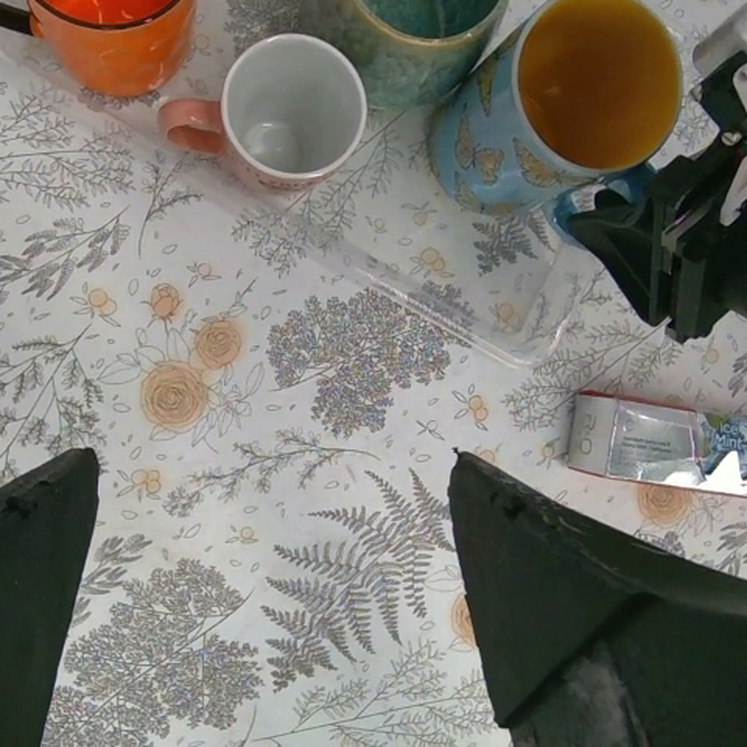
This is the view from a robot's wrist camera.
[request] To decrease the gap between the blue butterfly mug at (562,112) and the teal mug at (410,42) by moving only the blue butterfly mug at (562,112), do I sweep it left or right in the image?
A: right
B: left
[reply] B
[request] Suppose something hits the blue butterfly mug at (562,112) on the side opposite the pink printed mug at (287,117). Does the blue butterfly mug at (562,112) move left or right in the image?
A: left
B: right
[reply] A
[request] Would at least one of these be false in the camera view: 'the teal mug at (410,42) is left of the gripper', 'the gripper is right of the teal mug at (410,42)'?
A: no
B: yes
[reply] B
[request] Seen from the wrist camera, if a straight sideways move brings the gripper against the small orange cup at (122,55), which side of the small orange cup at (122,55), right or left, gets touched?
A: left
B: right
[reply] B
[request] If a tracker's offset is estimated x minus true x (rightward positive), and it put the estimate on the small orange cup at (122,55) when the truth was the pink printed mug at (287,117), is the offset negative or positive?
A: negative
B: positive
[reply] A
